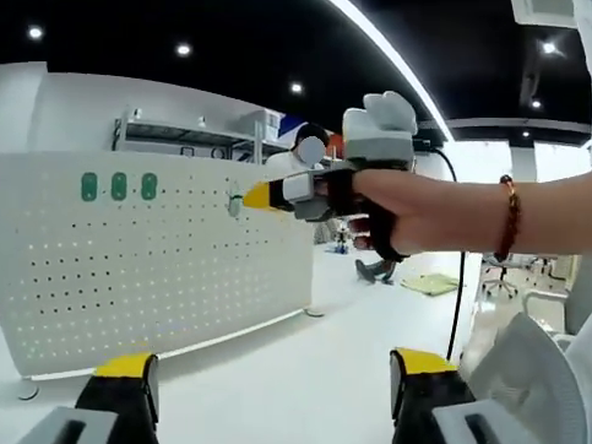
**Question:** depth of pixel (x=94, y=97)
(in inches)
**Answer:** 75.0 in.

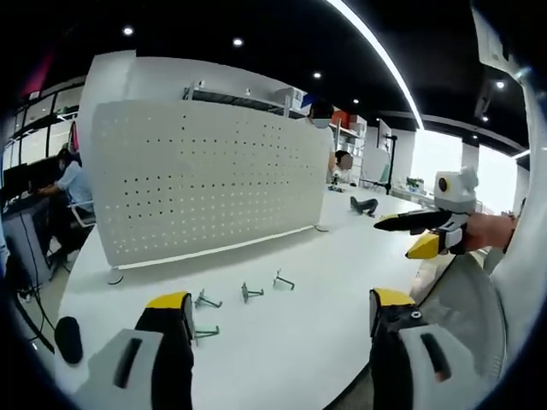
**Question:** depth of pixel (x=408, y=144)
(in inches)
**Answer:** 170.2 in.

